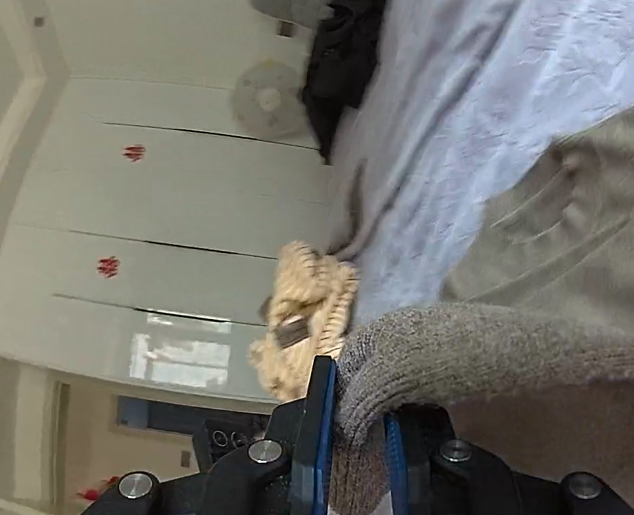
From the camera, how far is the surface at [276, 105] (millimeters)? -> 2300 millimeters.
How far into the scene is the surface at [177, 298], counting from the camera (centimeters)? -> 219.4 centimeters.
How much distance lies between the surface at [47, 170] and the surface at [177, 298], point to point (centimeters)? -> 121.0 centimeters.
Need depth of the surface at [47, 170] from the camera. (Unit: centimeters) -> 222.8 centimeters.
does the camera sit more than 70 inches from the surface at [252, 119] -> Yep.
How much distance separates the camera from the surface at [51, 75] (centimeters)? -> 226.1 centimeters.
